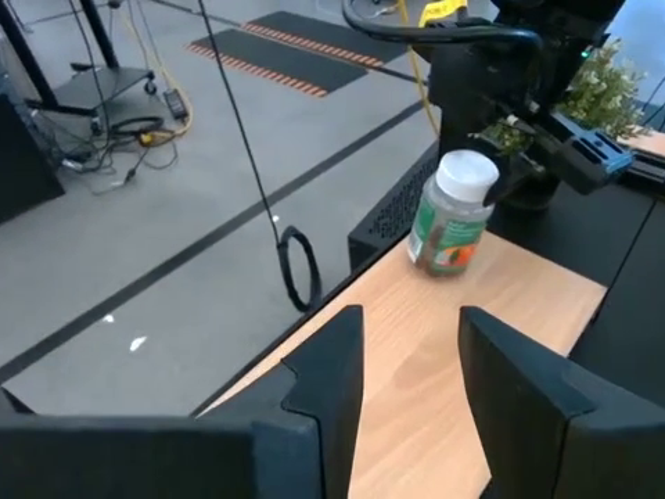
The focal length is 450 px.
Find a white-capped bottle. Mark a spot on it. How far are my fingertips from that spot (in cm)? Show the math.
Where the fingertips would meet: at (413, 331), depth ≈ 11.0 cm
White-capped bottle: at (453, 212), depth ≈ 37.7 cm
Forward = object depth - fingertip depth = 37.7 - 11.0 = 26.7 cm
Right of the fingertips ≈ 5.9 cm
Down from the fingertips ≈ -5.3 cm
Total distance = √(forward² + right² + down²) = √(26.7² + 5.9² + (-5.3)²) = 27.9 cm
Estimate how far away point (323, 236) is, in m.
1.81
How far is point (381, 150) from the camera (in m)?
2.26
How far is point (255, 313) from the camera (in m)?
1.53
